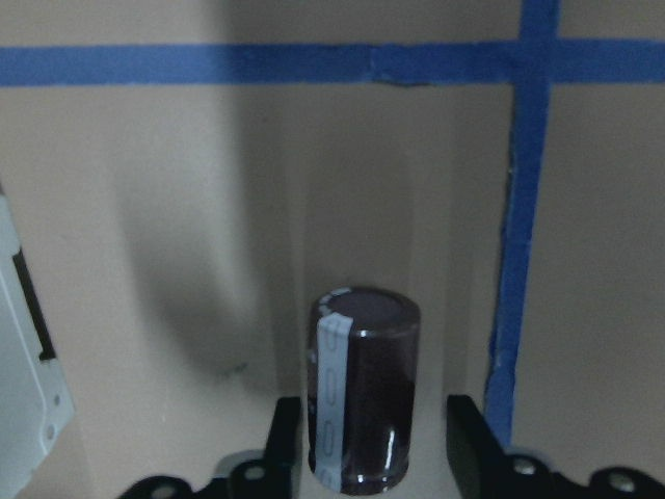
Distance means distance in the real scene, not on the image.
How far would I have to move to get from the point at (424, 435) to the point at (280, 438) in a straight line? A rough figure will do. 59mm
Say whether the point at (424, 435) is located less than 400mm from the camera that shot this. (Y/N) Y
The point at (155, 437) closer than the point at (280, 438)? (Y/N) N
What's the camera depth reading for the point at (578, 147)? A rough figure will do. 133mm
